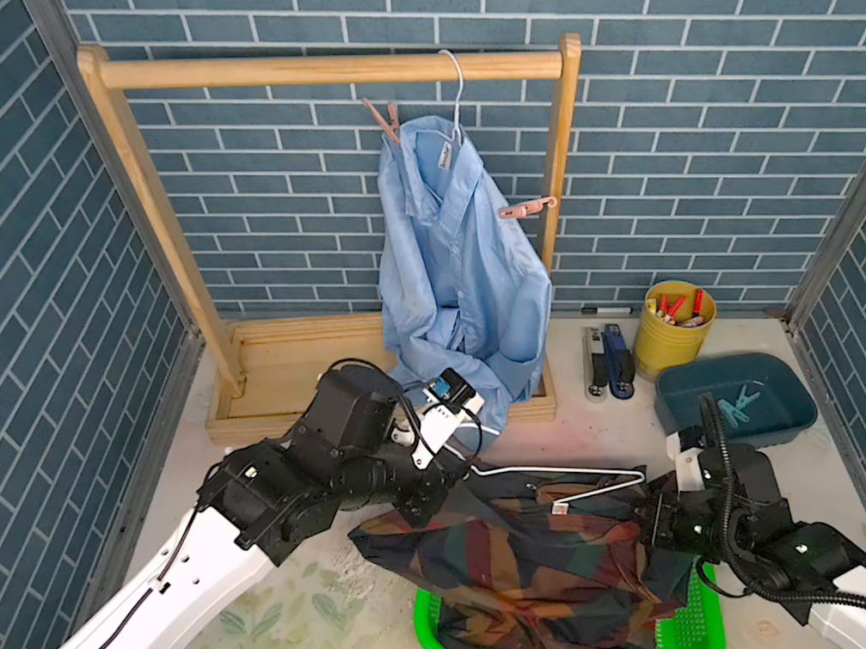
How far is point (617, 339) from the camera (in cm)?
114.6
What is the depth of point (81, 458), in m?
0.921
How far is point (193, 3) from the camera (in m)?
0.835
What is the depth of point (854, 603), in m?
0.519
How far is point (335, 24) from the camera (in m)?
0.858
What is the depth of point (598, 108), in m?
0.949
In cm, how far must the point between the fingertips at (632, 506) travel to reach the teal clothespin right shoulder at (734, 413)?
36.7
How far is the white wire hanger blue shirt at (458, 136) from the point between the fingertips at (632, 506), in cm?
51.7
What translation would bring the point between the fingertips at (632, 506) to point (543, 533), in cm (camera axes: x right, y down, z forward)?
-12.1, 2.1, -5.4
